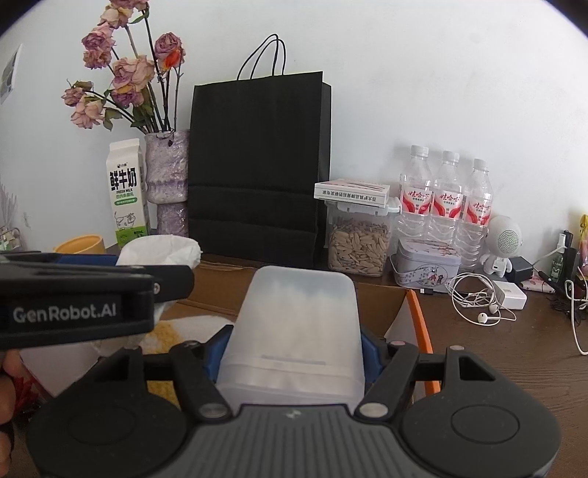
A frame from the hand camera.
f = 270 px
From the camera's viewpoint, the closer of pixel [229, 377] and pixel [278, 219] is pixel [229, 377].
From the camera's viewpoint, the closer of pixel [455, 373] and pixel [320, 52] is pixel [455, 373].
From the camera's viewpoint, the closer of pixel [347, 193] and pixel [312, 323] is pixel [312, 323].
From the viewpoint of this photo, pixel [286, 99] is 372 mm away.
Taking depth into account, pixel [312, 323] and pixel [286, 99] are 383 mm apart.
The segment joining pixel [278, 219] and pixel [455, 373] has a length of 405 mm.
